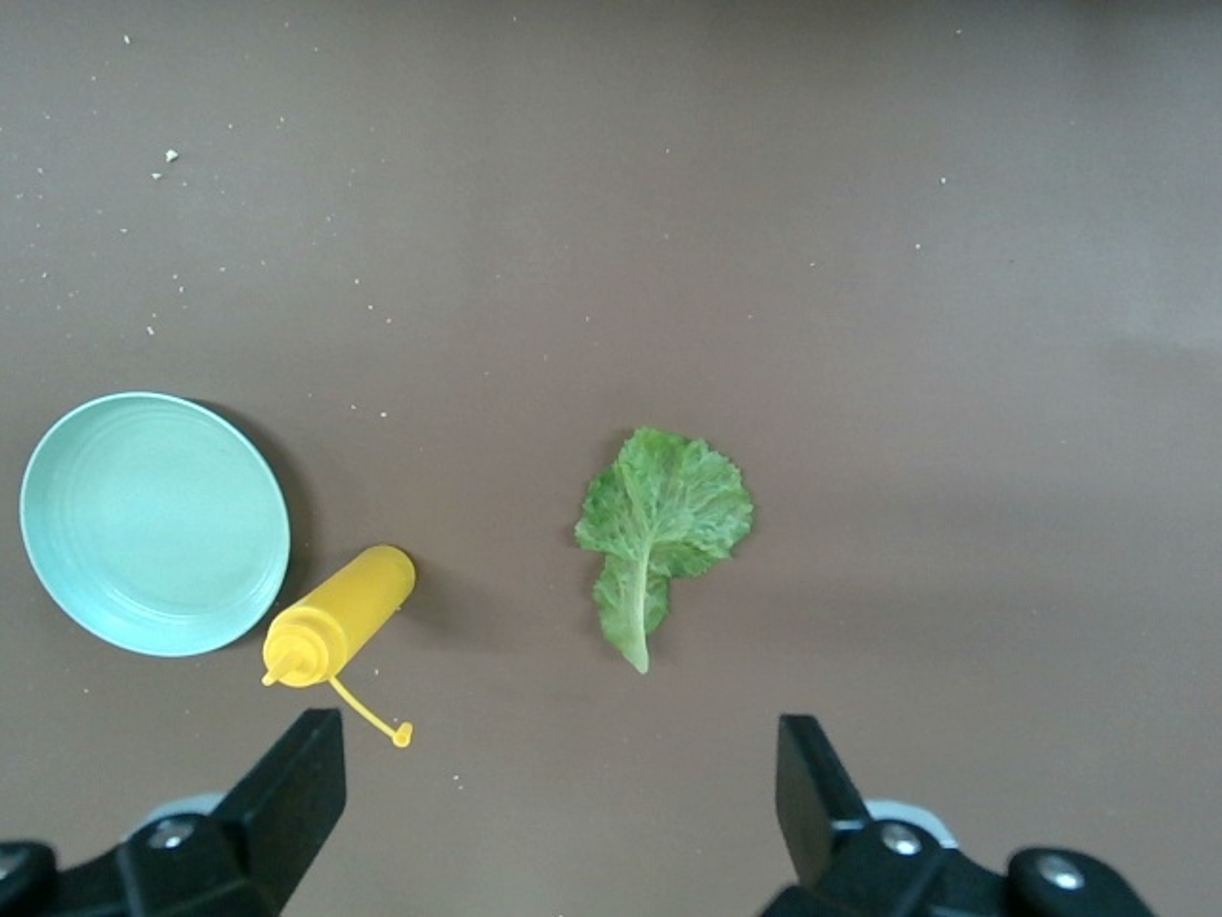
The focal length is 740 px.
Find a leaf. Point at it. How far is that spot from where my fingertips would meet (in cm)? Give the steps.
Where the fingertips would meet: at (567, 731), depth ≈ 16.4 cm
Leaf: at (669, 511), depth ≈ 52.5 cm
Forward = object depth - fingertip depth = 52.5 - 16.4 = 36.1 cm
Right of the fingertips ≈ 4.9 cm
Down from the fingertips ≈ -2.5 cm
Distance = √(forward² + right² + down²) = √(36.1² + 4.9² + (-2.5)²) = 36.5 cm
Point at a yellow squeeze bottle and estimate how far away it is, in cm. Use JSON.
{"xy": [319, 631], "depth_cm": 41.1}
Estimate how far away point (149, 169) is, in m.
0.510
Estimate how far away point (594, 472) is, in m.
0.542
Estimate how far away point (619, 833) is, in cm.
59.4
